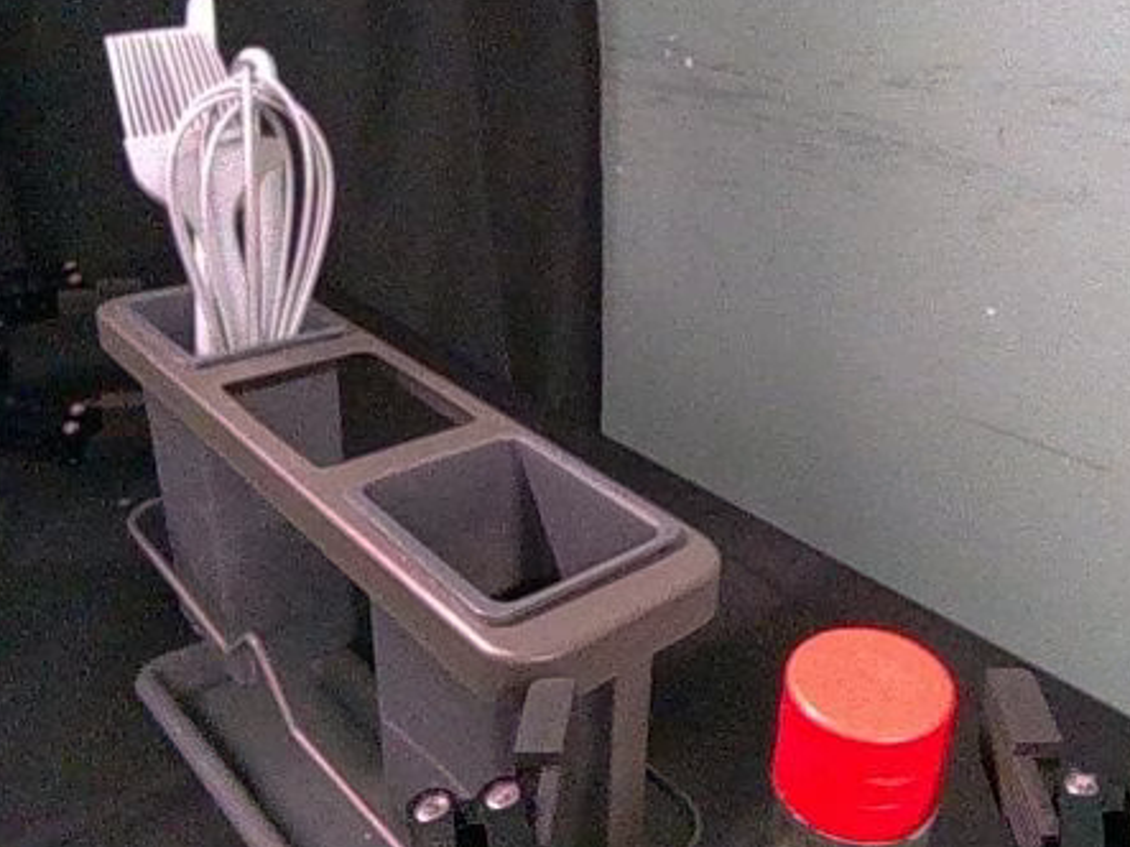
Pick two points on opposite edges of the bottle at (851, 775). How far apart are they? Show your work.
Actual size ≈ 2.8 cm
Edges: (773, 764), (939, 788)
Apparent size = √((939 - 773)² + (788 - 764)²) = 168 px
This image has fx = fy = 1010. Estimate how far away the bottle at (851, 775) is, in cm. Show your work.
Depth = focal length × actual size / apparent size = 1010 × 2.8 / 168 = 16.8 cm
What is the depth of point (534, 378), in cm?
105.8
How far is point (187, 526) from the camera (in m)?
0.332
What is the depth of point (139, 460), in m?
0.538
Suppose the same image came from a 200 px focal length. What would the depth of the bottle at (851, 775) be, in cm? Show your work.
Depth = focal length × actual size / apparent size = 200 × 2.8 / 168 = 3.3 cm
